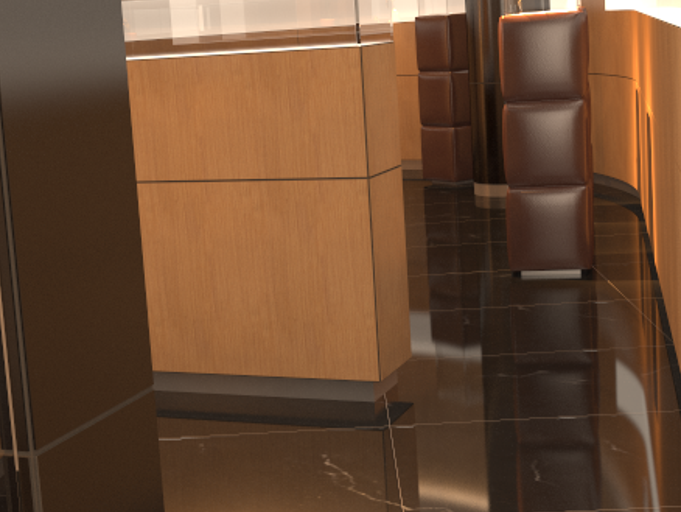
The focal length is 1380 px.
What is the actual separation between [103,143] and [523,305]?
5177mm

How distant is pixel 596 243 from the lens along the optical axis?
901 centimetres

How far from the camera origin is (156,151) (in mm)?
5771

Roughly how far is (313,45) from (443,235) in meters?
4.37

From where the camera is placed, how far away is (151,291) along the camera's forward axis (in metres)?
5.90

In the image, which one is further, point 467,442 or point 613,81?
point 613,81

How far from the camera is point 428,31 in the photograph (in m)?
12.2

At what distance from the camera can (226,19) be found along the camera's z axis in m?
5.55

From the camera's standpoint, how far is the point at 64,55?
2.22 m

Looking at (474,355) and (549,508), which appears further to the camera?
(474,355)

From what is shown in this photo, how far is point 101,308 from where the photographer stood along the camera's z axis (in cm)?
234

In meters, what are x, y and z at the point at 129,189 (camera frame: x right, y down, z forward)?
(-0.37, -0.12, 2.43)

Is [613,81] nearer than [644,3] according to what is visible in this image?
No

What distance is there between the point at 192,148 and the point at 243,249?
0.47 m

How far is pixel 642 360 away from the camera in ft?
20.0

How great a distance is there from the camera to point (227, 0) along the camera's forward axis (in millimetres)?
5535

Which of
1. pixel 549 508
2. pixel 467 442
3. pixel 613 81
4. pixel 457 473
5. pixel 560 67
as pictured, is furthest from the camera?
pixel 613 81

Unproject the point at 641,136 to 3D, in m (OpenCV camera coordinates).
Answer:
(2.02, -0.81, 9.40)

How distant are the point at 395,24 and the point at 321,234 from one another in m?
8.21

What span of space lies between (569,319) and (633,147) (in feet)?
13.2

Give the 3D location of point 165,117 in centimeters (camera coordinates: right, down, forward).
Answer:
(-73, -58, 573)

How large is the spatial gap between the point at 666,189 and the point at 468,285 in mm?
1935

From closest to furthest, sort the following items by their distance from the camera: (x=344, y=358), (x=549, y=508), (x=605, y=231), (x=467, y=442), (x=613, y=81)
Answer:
(x=549, y=508), (x=467, y=442), (x=344, y=358), (x=605, y=231), (x=613, y=81)
